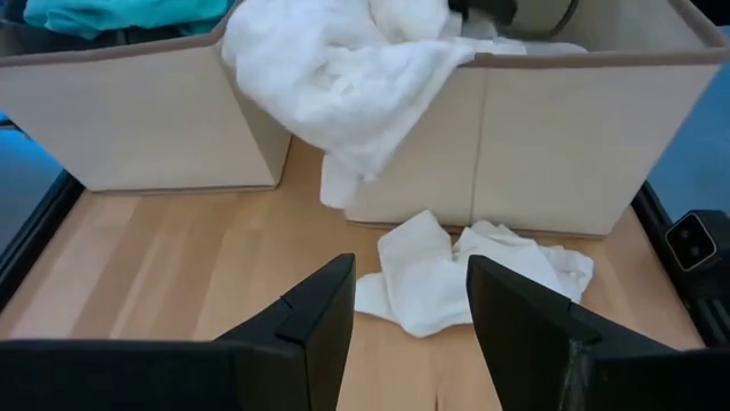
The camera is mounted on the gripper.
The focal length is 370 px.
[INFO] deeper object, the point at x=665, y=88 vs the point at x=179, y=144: the point at x=179, y=144
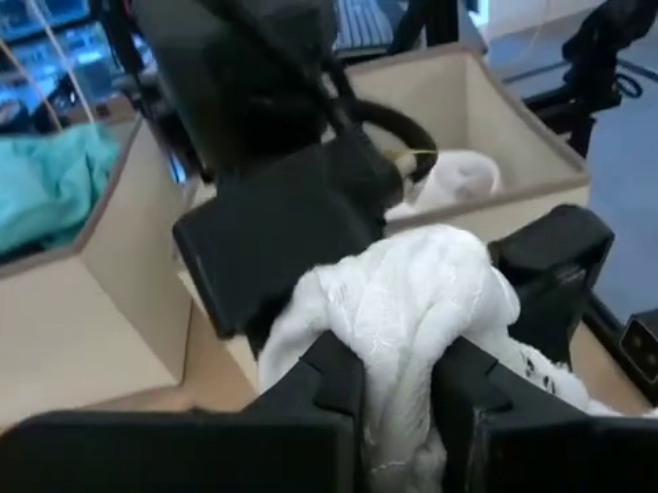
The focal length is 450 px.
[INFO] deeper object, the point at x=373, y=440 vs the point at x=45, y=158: the point at x=45, y=158
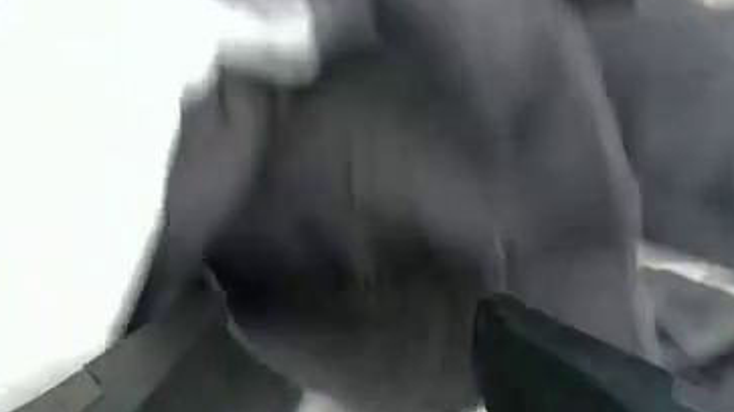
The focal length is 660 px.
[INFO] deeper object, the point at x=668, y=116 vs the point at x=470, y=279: the point at x=668, y=116
